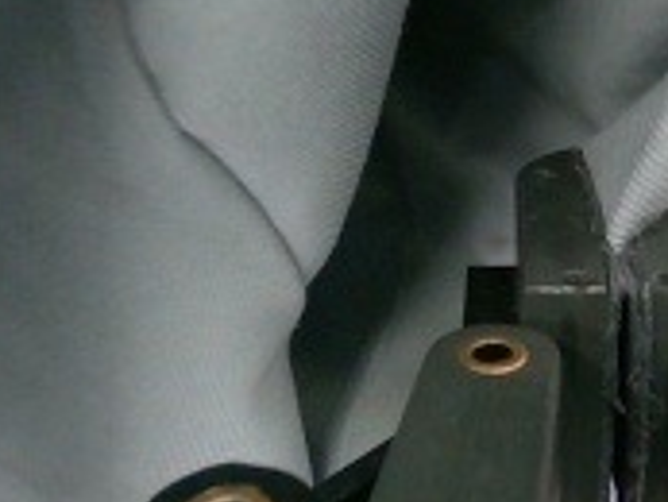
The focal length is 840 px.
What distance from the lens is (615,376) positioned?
3.23 inches

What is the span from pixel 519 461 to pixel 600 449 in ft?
0.09

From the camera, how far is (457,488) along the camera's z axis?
0.06 m

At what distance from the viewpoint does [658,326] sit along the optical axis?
0.08 m

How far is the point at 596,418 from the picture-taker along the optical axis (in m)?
0.08

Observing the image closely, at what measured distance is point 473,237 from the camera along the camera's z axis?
0.15 m

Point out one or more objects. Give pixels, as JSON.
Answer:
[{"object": "pale garment", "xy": [86, 94]}]

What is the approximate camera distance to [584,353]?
0.262ft

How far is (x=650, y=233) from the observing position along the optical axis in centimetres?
8.9

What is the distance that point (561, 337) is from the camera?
3.16 inches

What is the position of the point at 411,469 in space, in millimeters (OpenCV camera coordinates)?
(6, 15, 60)

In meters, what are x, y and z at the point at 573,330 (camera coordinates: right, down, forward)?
(0.023, 0.008, 0.079)
